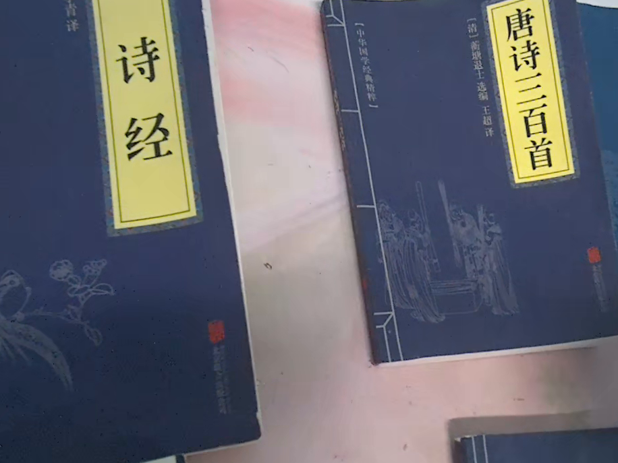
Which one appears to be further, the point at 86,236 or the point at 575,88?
the point at 575,88

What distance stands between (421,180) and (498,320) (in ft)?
0.236

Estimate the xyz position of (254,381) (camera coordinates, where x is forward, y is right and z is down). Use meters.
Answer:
(0.152, -0.018, 0.048)

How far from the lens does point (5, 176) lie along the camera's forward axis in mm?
176

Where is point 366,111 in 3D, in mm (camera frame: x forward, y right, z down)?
(231, 29, -52)

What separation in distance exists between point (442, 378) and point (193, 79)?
15.0cm

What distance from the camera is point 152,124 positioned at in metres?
0.181

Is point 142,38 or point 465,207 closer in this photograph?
point 142,38

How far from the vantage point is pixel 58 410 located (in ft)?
0.488

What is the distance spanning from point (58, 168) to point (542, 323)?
0.205 m

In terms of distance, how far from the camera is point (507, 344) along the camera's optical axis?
0.626 ft

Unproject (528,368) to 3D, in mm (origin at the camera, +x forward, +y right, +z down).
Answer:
(201, 106, 62)

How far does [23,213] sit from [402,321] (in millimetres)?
144

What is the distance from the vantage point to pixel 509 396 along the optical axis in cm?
19.4

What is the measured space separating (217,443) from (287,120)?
14.1cm

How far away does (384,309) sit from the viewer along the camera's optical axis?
189mm

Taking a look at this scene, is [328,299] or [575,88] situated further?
[575,88]

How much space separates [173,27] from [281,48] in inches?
2.78

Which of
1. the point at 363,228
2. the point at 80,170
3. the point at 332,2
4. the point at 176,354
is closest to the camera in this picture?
the point at 176,354

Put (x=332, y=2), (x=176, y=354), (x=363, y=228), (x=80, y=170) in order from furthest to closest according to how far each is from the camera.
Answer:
(x=332, y=2) → (x=363, y=228) → (x=80, y=170) → (x=176, y=354)

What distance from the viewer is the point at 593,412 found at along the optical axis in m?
0.200

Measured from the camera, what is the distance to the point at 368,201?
211mm

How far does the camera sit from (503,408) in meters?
0.191
